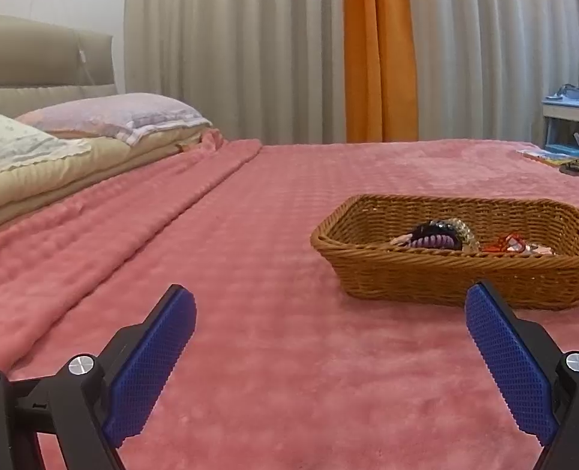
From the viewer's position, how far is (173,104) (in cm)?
128.4

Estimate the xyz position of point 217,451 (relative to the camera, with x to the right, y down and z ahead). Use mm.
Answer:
(-45, 128, 189)

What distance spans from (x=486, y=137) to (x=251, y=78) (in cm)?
145.2

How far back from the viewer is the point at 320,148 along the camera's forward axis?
4.406 ft

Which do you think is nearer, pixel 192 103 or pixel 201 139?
pixel 201 139

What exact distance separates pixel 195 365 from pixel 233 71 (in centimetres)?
201.5

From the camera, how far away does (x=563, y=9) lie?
1566mm

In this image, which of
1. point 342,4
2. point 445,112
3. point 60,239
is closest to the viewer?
point 60,239

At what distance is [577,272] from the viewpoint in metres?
0.237

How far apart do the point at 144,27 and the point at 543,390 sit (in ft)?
8.238

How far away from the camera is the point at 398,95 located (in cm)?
192.5

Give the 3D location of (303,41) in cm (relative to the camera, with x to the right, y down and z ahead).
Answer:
(5.8, -108.0, 186.8)

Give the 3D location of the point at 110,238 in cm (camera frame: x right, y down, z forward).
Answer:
(-26.0, 1.1, 49.4)

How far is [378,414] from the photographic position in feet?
0.685

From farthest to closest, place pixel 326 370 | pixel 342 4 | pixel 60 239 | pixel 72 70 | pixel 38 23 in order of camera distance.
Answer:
pixel 342 4
pixel 72 70
pixel 38 23
pixel 60 239
pixel 326 370

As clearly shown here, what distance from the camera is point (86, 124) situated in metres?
0.839

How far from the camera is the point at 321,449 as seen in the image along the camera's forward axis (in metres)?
0.188

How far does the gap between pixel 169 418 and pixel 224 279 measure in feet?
0.668

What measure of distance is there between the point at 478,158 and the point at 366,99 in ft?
3.625

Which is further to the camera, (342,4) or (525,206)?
(342,4)

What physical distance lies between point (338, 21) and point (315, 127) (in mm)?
628

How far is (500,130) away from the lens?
1.901 metres

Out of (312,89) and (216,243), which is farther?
(312,89)
